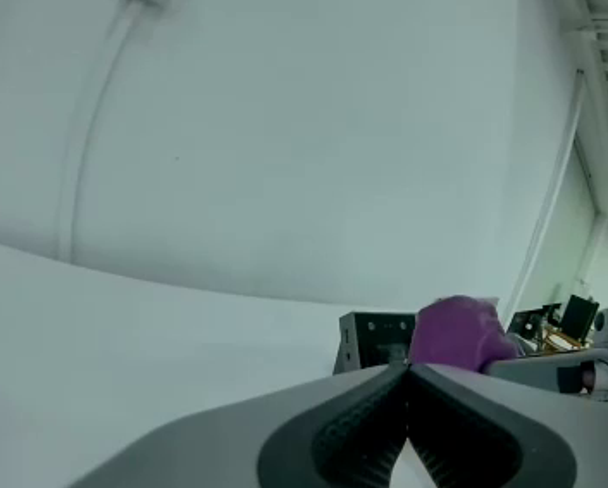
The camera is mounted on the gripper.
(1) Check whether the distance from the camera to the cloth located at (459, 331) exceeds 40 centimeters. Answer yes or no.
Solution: No.
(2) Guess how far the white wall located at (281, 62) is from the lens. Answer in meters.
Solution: 0.495 meters.
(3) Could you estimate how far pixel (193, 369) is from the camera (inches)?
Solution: 11.8 inches.
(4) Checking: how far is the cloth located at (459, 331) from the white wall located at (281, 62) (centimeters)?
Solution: 57.5 centimeters.
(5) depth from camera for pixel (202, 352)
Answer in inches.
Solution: 13.1 inches.
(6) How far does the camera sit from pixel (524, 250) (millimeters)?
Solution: 1210 millimeters.
